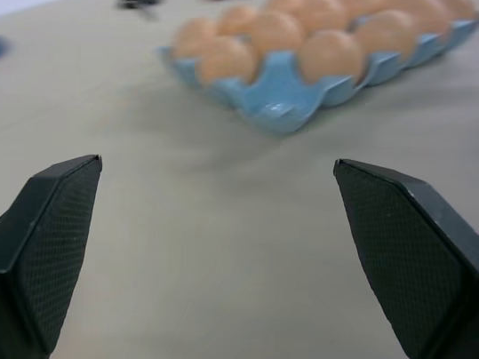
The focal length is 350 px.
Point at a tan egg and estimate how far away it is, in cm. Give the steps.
Pixel: (227, 57)
Opposite edges: (200, 61), (256, 59)
Size in the image = sqrt((256 - 200)**2 + (61 - 59)**2) = 56 px
Physical size ~ 3.7 cm
Distance from the camera = focal length * physical size / size in the image = 350 * 3.7 / 56 = 23.1 cm
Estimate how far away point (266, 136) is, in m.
0.20
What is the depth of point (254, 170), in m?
0.18
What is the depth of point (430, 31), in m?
0.24
